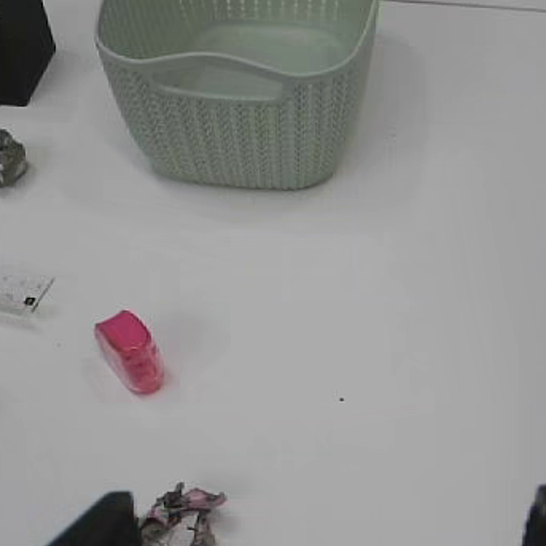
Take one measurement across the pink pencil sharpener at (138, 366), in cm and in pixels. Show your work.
Physical size ~ 4.3 cm
Endpoints: (113, 317), (152, 393)
Apparent size = sqrt((152 - 113)**2 + (393 - 317)**2) = 85 px
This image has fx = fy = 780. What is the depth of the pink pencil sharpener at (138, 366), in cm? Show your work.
Distance from the camera = focal length * physical size / apparent size = 780 * 4.3 / 85 = 39.5 cm
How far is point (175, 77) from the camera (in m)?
0.42
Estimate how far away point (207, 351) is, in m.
0.42
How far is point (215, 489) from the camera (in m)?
0.37
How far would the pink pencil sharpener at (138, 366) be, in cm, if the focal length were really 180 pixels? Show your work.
Distance from the camera = focal length * physical size / apparent size = 180 * 4.3 / 85 = 9.1 cm
